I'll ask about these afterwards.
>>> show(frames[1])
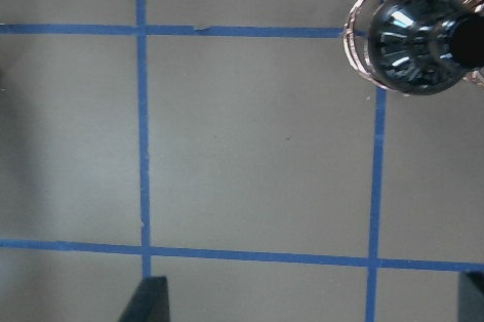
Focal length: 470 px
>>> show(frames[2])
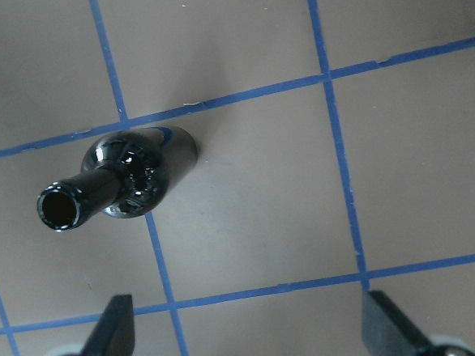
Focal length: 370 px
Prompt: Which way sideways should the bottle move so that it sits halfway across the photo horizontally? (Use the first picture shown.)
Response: Left.

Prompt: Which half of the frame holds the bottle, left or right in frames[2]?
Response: Left.

